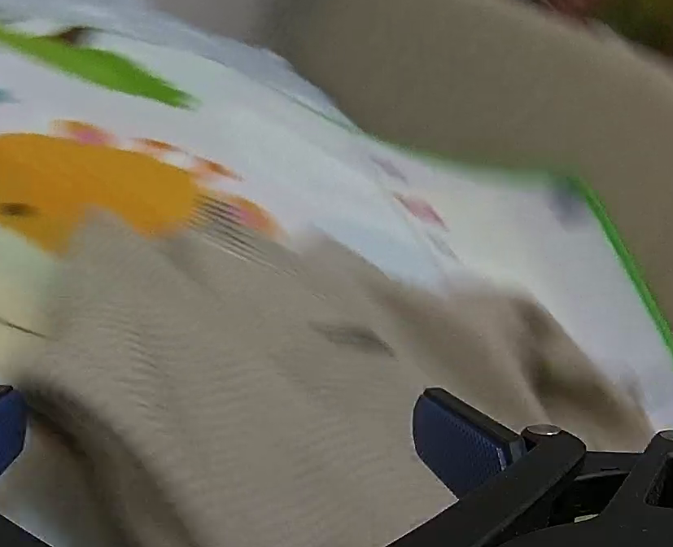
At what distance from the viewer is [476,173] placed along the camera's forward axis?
0.794 metres

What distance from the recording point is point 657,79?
666 mm

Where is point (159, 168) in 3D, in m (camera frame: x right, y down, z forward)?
(-0.117, -0.070, 0.389)

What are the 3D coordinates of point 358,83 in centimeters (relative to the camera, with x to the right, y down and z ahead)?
(5.2, -37.4, 117.0)

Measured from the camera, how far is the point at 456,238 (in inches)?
26.05

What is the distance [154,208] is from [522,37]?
2.386 ft

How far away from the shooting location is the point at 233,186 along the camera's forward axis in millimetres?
425

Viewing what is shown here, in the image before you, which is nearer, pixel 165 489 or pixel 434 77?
pixel 165 489

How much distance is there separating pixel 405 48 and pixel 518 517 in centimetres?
110.4

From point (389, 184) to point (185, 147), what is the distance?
1.015ft

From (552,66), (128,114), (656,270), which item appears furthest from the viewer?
(552,66)

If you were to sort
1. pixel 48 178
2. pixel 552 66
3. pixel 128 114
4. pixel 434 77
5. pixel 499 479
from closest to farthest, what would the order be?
1. pixel 499 479
2. pixel 48 178
3. pixel 128 114
4. pixel 552 66
5. pixel 434 77

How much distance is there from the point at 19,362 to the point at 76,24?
66.2 centimetres

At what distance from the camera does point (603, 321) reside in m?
0.606

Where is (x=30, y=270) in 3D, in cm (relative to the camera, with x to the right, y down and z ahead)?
(-13.3, 0.0, 24.2)

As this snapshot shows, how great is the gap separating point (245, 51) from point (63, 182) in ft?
3.171

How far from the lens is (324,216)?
0.502 metres

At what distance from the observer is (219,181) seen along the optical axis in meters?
0.415

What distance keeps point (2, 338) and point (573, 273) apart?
60.5 centimetres

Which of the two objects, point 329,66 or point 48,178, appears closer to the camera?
point 48,178

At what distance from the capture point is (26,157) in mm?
311

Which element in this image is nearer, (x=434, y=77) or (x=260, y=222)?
(x=260, y=222)

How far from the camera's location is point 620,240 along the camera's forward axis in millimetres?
656
